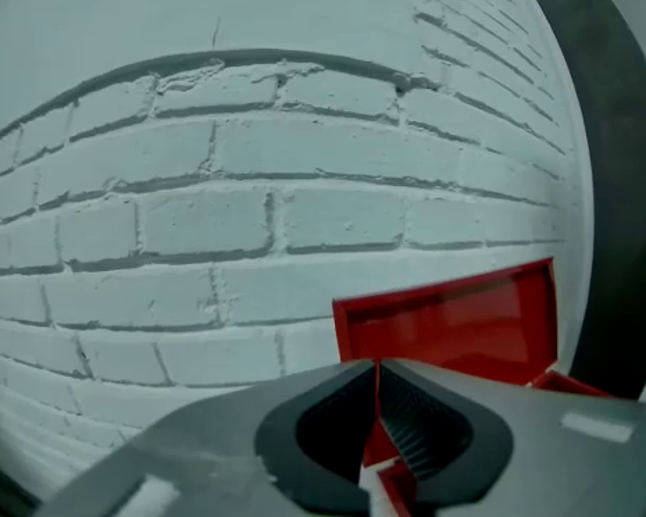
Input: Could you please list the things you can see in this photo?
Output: I can see a painted brick wall, a glossy red open box, a dark area along the right edge, and the gripper's grey and black jaws.
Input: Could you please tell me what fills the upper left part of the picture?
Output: It is a brick wall painted white or pale grey.
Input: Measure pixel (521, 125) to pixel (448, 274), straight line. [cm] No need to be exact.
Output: 28 centimetres
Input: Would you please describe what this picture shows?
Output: A gripper with black fingertips is held in front of an open red box, with a pale painted brick wall behind it.
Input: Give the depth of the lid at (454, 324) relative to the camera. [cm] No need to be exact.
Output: 19 centimetres
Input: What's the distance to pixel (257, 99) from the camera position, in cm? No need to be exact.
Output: 16 centimetres
